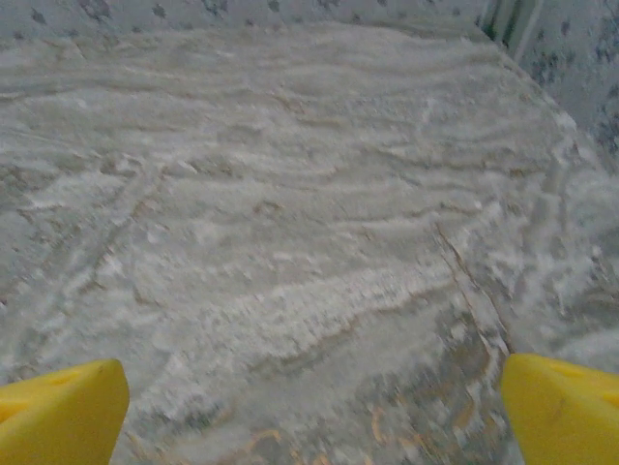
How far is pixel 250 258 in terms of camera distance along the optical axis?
19.7 cm

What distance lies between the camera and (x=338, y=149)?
25.7 cm

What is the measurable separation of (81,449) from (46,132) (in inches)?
10.49

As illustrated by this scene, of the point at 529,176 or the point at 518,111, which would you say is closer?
the point at 529,176

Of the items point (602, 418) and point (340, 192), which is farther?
point (340, 192)

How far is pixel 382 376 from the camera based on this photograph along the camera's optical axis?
15.7cm

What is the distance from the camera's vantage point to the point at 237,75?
323 mm

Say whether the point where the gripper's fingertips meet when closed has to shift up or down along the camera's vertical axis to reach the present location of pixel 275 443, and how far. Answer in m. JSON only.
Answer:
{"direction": "down", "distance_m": 0.044}

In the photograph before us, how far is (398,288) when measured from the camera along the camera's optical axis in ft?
0.608

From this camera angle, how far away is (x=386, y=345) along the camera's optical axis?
166mm

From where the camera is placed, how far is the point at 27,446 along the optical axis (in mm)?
64

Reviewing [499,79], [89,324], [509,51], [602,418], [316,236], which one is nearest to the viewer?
[602,418]

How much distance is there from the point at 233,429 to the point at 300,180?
0.471 feet

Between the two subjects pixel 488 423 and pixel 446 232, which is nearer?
pixel 488 423

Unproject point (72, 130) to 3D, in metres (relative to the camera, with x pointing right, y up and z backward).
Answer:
(-0.173, 0.074, -0.271)

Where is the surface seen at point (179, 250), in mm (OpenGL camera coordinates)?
(-70, -9, -201)

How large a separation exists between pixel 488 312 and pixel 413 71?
23.4 centimetres

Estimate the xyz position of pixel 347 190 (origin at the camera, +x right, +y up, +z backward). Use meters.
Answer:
(0.022, 0.026, -0.230)

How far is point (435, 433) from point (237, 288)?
10.6 centimetres

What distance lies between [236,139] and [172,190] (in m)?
0.060

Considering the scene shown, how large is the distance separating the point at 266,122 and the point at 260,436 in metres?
0.208

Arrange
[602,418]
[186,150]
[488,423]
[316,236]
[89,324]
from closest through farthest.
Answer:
[602,418], [488,423], [89,324], [316,236], [186,150]

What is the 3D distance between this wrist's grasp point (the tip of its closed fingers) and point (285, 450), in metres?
0.066

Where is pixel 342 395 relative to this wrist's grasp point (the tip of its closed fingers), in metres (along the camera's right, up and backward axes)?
(0.012, -0.031, -0.059)

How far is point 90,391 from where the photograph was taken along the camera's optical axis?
0.081m

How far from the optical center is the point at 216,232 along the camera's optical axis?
0.683 ft

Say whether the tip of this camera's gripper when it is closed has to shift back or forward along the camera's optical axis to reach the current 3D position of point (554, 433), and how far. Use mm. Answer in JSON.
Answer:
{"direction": "back", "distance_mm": 17}
